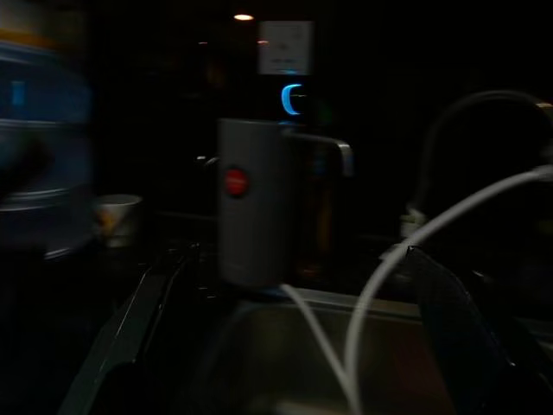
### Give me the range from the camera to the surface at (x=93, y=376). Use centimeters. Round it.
It's roughly 6 centimeters from the lens.

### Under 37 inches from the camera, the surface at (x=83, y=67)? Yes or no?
yes

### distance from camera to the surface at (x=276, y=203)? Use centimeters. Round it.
48 centimeters.

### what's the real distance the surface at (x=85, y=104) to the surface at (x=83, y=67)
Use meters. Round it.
Close to 0.06 meters.

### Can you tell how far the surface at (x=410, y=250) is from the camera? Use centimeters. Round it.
Around 10 centimeters.

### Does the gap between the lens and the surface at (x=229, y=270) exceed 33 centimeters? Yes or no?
yes

